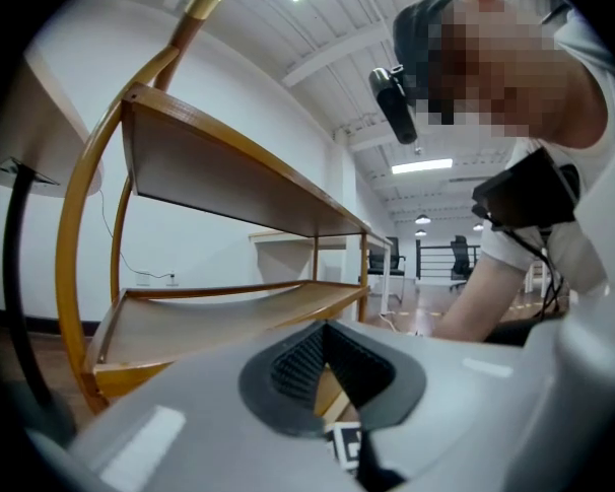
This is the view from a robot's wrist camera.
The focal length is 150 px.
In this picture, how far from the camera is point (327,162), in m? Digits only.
2.357
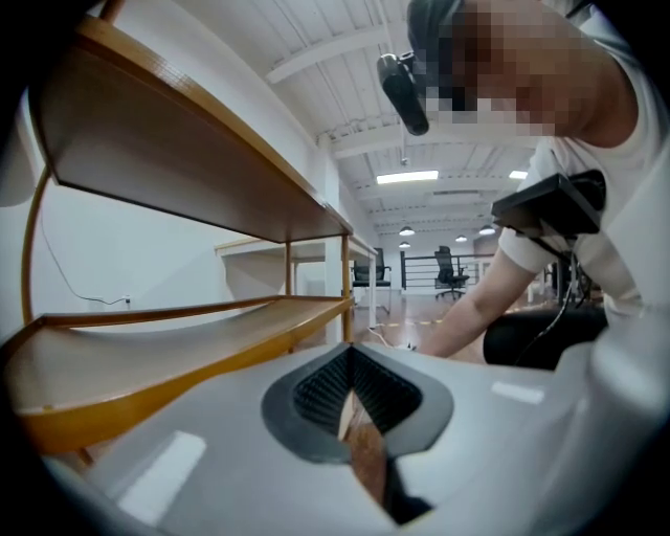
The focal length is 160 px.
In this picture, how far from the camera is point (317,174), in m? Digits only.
2.249
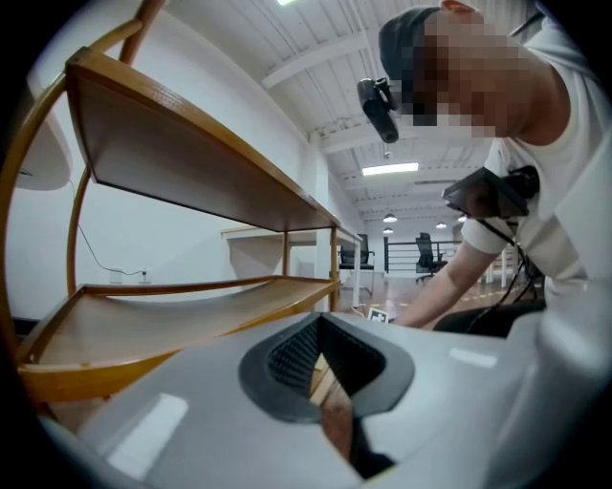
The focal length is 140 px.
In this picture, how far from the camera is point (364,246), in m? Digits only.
2.292
